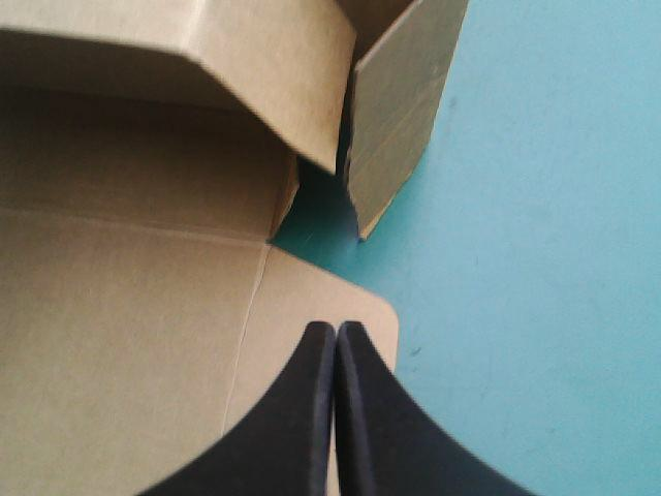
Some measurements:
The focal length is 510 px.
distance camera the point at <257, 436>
It's about 7.3 centimetres away.
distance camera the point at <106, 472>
It's about 30.1 centimetres away.
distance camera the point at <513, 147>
It's about 36.8 centimetres away.
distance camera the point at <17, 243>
It's about 35.6 centimetres away.
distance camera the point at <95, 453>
It's about 30.5 centimetres away.
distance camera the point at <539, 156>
It's about 36.5 centimetres away.
